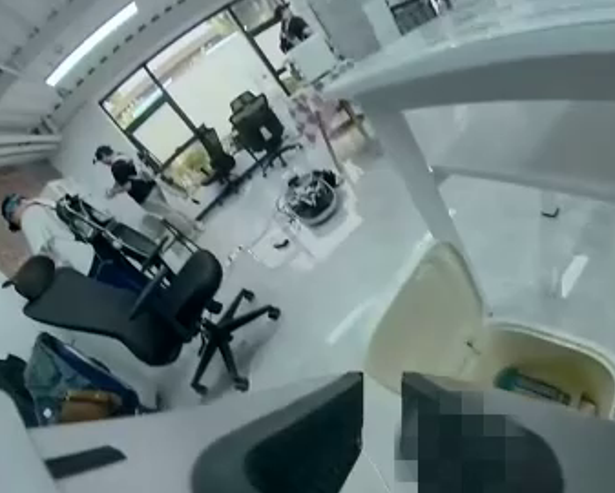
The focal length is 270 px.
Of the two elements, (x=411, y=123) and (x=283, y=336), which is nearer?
(x=283, y=336)

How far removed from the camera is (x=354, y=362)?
1006 mm

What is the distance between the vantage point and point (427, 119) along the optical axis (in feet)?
6.58

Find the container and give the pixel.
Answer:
[533, 388]

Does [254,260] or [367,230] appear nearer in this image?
[367,230]

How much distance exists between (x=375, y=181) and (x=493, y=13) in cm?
167.8

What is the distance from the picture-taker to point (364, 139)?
2548 millimetres

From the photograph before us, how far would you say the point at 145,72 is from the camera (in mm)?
3912

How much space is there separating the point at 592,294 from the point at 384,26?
18.817ft

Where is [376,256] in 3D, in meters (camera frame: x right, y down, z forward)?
(0.336, 0.052, 1.316)

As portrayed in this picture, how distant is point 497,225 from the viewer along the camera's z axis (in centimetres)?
92.5

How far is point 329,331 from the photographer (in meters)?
1.20

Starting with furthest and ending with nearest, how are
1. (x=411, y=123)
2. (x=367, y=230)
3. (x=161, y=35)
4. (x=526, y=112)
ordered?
(x=161, y=35)
(x=411, y=123)
(x=367, y=230)
(x=526, y=112)

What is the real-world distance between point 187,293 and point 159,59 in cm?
457.9

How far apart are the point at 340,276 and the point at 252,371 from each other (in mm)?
661

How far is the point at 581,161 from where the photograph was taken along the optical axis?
240mm

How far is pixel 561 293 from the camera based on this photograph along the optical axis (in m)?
0.60

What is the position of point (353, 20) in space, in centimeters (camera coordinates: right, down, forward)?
(60.6, -404.3, 403.4)
